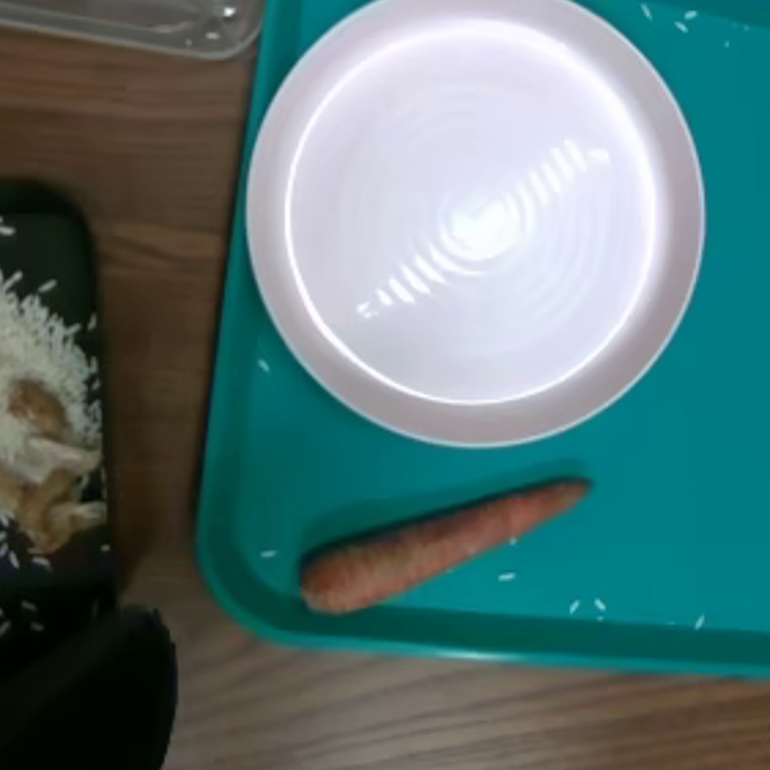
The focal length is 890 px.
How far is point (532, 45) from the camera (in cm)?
36.9
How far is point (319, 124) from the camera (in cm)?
35.2
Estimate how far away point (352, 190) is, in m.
0.360
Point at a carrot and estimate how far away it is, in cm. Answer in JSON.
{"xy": [371, 568], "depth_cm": 35.8}
